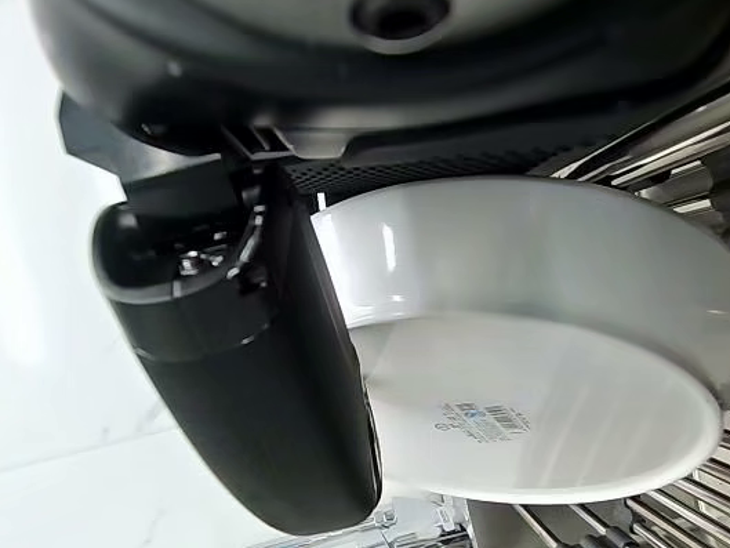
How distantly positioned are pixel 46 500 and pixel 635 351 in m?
0.61

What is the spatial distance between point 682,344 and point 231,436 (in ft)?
0.38

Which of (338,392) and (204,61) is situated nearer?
(204,61)

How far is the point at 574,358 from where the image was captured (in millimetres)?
117

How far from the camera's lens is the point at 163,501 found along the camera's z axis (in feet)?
1.57

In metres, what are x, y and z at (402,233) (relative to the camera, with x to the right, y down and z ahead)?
(0.011, -0.011, 0.117)

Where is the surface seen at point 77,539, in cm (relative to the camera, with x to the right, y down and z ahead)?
(-33.1, 30.6, 46.3)

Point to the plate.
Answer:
(560, 348)

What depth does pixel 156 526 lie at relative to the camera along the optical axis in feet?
1.56

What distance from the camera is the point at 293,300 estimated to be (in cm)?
6.4

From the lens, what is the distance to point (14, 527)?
455 mm

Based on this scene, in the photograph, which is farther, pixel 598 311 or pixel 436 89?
pixel 598 311

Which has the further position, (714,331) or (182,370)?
(714,331)

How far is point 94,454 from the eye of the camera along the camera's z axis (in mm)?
470

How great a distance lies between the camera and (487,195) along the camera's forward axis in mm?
112

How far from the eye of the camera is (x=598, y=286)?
0.11 m

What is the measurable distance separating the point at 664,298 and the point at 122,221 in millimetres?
127
